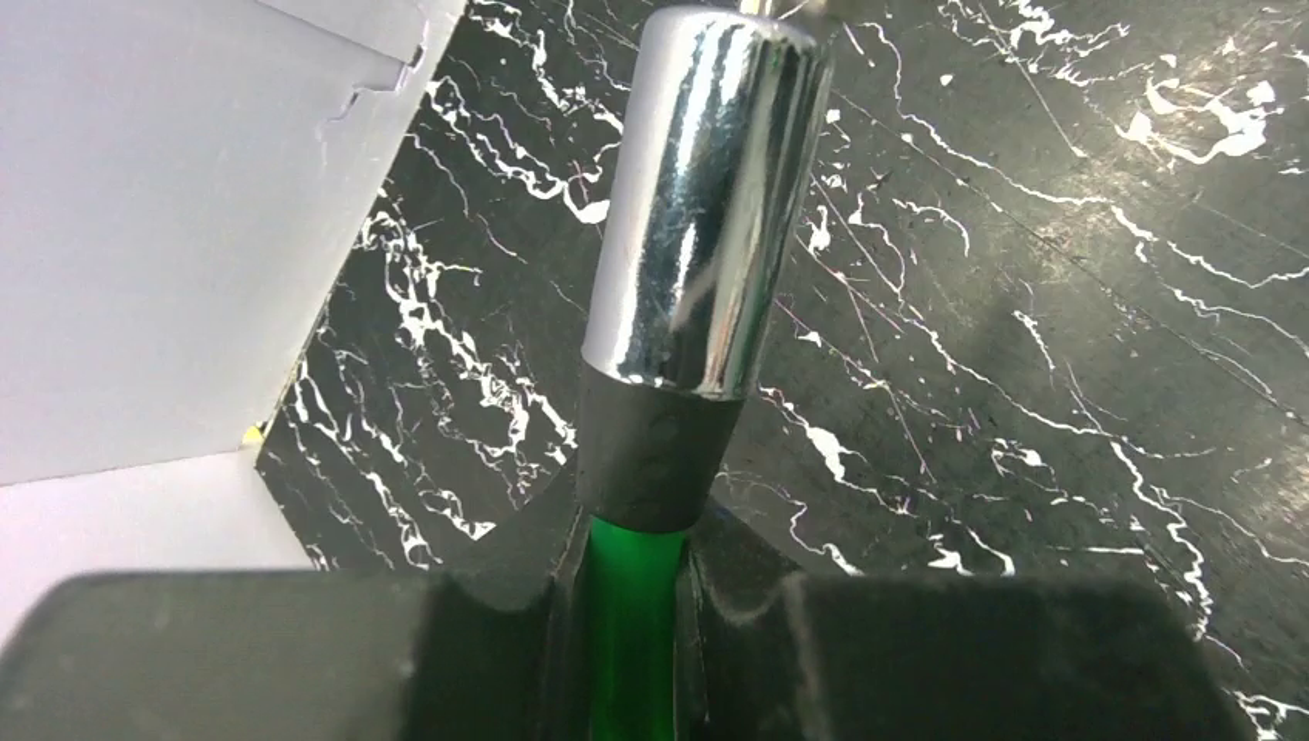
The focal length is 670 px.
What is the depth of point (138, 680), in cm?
3.1
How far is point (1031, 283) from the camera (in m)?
0.318
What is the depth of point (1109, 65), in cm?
30.2
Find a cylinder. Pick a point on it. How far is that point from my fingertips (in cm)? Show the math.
Where the fingertips would meet: pixel (631, 456), depth ≈ 14.9 cm
Cylinder: pixel (733, 70), depth ≈ 7.1 cm
Forward = object depth − fingertip depth = 7.1 − 14.9 = -7.8 cm
Right of the fingertips ≈ 1.2 cm
Down from the fingertips ≈ -5.0 cm
Distance = √(forward² + right² + down²) = √((-7.8)² + 1.2² + (-5.0)²) = 9.3 cm
